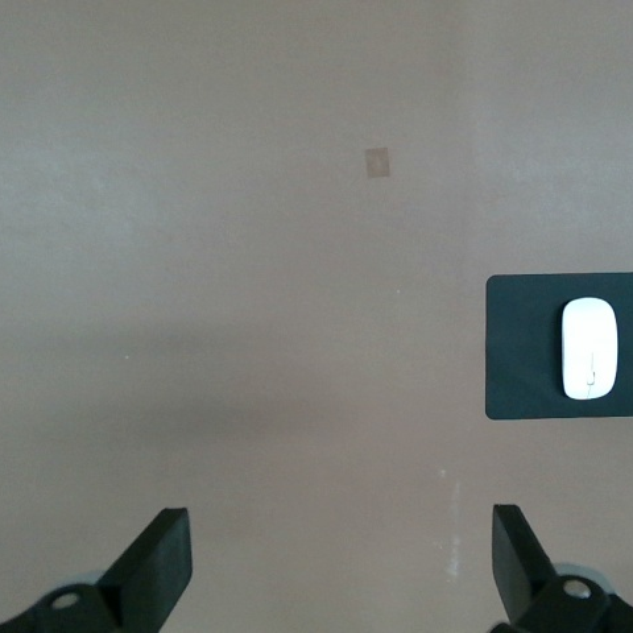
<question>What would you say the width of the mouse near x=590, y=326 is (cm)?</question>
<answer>6.0</answer>
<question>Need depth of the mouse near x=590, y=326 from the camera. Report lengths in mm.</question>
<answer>543</answer>
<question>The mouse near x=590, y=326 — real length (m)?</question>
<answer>0.110</answer>
